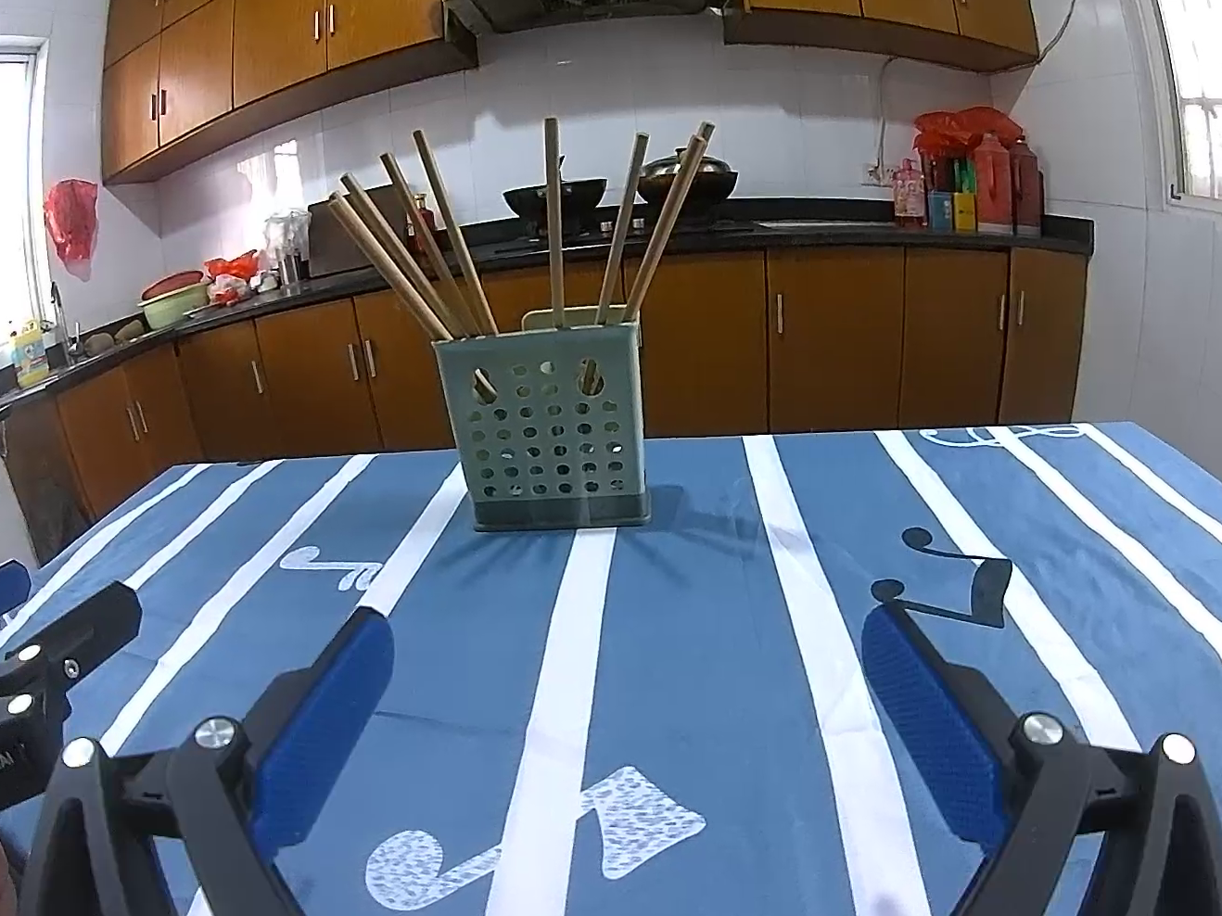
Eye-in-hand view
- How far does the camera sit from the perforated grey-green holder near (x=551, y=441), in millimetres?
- 371 mm
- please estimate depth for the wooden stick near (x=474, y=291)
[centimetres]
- 32.3 cm
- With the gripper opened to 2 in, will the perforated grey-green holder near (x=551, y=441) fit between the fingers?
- no
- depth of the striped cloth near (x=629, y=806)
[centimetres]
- 19.4 cm
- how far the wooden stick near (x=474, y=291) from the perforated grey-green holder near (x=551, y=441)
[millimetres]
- 110 mm
